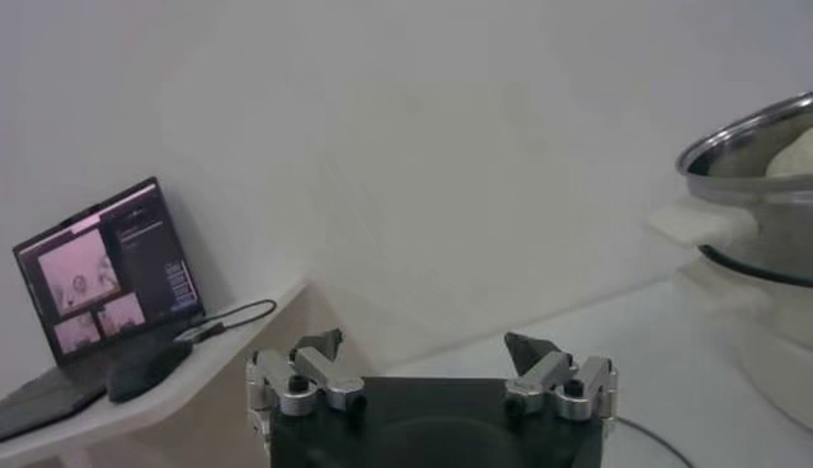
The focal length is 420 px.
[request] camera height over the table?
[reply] 330 millimetres.
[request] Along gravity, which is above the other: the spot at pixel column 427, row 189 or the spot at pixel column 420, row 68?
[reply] The spot at pixel column 420, row 68.
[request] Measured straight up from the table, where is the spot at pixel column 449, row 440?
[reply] 255 millimetres.
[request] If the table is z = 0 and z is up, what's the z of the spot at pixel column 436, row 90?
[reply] 382 millimetres.
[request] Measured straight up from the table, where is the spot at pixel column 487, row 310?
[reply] 39 millimetres.
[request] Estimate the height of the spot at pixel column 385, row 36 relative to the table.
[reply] 482 millimetres.
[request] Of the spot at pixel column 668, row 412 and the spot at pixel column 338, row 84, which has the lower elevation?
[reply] The spot at pixel column 668, row 412.
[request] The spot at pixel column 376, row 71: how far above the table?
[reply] 444 millimetres.
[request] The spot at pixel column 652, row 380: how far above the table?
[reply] 0 millimetres.
